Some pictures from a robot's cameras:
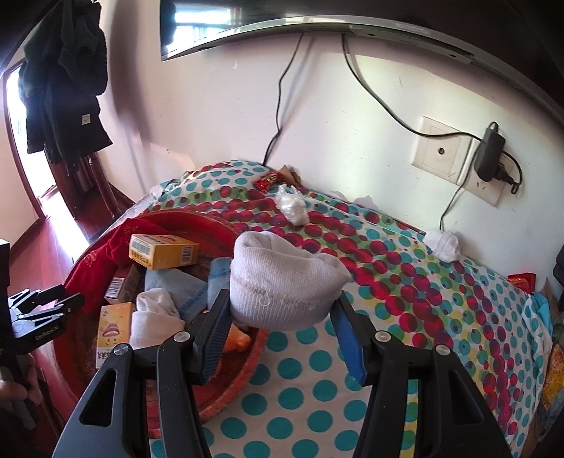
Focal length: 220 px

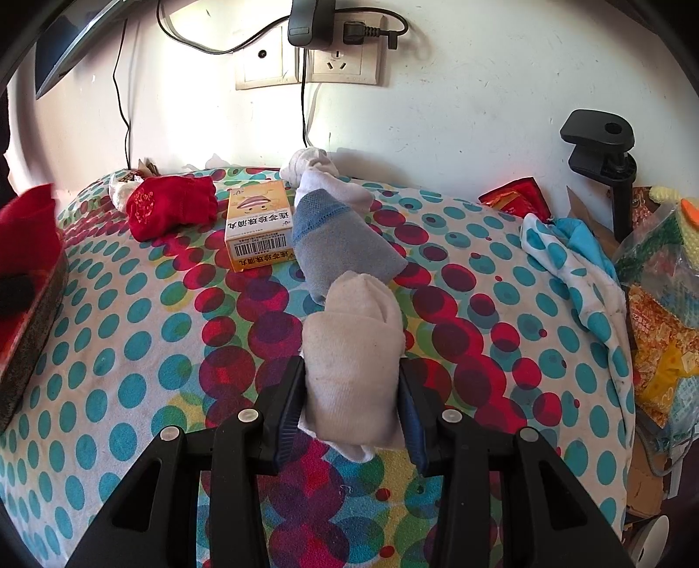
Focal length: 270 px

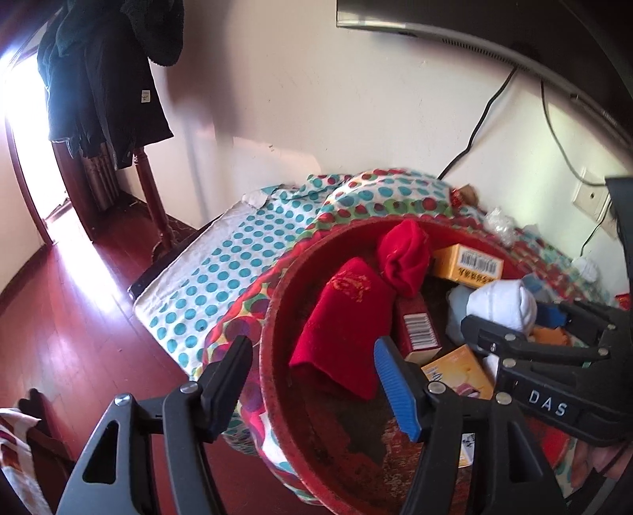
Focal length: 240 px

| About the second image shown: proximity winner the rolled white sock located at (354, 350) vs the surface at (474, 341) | The rolled white sock located at (354, 350) |
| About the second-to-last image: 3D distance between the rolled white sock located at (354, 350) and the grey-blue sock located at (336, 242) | 6.9 cm |
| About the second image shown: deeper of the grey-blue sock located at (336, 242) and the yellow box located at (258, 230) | The yellow box |
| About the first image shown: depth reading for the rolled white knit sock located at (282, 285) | 9.4 cm |
